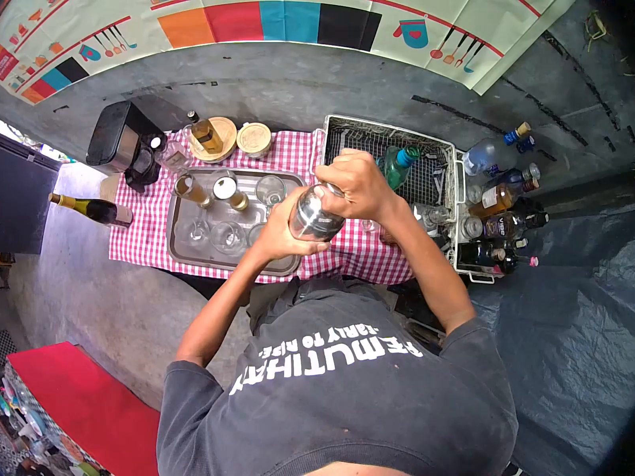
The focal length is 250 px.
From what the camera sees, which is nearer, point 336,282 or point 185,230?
point 336,282

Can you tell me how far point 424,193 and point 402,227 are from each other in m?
0.447

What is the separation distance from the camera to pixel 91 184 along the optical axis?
124.1 cm

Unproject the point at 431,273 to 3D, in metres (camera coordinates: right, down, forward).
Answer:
(0.174, 0.052, 0.340)

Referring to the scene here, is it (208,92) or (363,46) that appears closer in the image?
(363,46)

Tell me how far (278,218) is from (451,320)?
326 millimetres

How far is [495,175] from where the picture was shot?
60.7cm

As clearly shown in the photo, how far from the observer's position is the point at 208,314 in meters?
0.352

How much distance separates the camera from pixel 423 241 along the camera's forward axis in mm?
332

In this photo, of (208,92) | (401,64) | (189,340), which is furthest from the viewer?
(208,92)

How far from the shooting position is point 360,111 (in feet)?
1.988

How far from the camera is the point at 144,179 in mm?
647

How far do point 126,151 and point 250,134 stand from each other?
1.208ft

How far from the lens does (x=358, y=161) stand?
0.292 metres

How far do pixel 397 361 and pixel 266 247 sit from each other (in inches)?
9.90

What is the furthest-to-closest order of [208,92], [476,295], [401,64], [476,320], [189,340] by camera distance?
[476,295]
[208,92]
[401,64]
[189,340]
[476,320]

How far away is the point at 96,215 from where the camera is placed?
1.698 feet

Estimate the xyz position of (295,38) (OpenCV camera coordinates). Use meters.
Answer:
(-0.034, -0.392, 0.360)

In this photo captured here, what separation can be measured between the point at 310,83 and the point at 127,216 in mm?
690

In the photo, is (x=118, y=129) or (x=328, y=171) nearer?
(x=328, y=171)

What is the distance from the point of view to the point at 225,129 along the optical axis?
0.662m

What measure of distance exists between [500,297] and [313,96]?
91.7 centimetres

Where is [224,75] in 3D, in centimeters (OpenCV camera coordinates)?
(-22.2, -40.8, 47.8)
